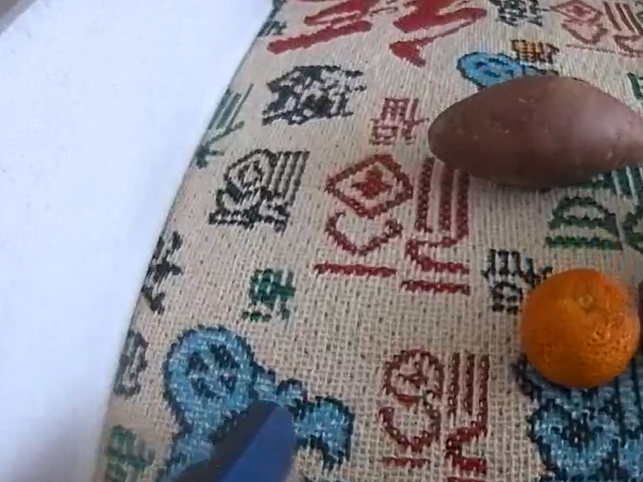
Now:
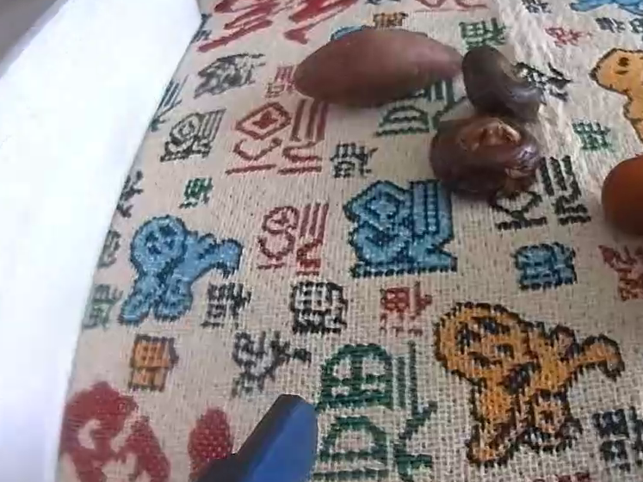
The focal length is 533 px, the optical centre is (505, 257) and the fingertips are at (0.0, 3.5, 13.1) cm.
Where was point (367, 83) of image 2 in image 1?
[542, 163]
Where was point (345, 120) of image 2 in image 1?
[498, 206]
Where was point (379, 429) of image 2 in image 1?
out of view
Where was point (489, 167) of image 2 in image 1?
out of view
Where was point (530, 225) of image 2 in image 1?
out of view
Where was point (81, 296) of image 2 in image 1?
[90, 434]
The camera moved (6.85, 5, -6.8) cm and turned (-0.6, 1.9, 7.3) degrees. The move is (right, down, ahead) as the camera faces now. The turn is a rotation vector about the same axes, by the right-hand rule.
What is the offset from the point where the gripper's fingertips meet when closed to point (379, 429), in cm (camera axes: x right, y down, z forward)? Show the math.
Match in image 1: out of view, so can't triangulate
Estimated depth ≈ 15.6 cm
Right of the camera ≈ -3.9 cm
Down from the camera ≈ 5.3 cm
Offset = (right, down, depth) − fingertips = (-3.9, 5.3, 15.6) − (0.0, 3.5, 13.1) = (-3.9, 1.8, 2.5) cm
Between the fingers? no
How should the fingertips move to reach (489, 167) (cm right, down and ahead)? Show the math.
Match in image 1: out of view, so can't triangulate
Estimated depth ≈ 20.3 cm
Right of the camera = (x − centre x) × depth / focal length = (489 − 505) × 20.3 / 533 = -0.6 cm
Down from the camera = (y − centre y) × depth / focal length = (167 − 257) × 20.3 / 533 = -3.4 cm
Offset = (right, down, depth) − fingertips = (-0.6, -3.4, 20.3) − (0.0, 3.5, 13.1) = (-0.6, -6.9, 7.2) cm
Between the fingers? no
